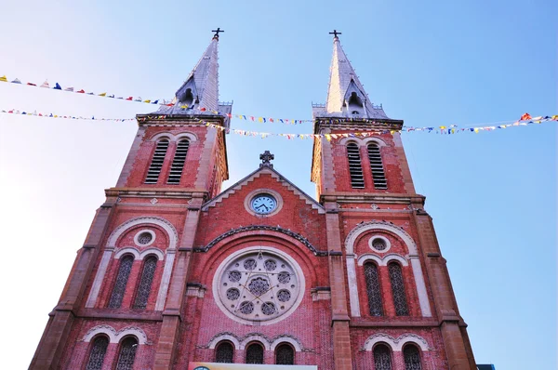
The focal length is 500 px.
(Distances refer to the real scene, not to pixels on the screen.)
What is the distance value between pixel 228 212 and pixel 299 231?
131 inches

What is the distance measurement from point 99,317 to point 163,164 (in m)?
8.94

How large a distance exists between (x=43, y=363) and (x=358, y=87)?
23.0 meters

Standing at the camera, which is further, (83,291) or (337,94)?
(337,94)

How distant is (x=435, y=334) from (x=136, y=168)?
1554 cm

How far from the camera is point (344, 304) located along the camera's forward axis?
18000 millimetres

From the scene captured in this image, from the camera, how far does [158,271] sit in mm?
19625

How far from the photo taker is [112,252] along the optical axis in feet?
66.9

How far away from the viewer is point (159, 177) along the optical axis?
24031 millimetres

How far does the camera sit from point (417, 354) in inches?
680

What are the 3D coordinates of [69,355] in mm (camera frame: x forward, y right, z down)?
(17016, -7185, 5847)

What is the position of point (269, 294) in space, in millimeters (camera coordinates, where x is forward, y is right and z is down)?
(19219, -378, 4228)

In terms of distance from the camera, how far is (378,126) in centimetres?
2683

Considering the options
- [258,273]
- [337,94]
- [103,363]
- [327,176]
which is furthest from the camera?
[337,94]

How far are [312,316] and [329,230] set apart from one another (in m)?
3.89

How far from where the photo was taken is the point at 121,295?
1914 centimetres

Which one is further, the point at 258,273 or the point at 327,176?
the point at 327,176

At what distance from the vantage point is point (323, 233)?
21.0 m

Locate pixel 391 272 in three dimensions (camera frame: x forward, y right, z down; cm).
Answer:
(1995, 450, 353)

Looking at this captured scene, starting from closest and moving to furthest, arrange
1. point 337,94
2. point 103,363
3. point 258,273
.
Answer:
1. point 103,363
2. point 258,273
3. point 337,94

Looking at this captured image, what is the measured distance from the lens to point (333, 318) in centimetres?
1752

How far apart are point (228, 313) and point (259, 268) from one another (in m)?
2.39
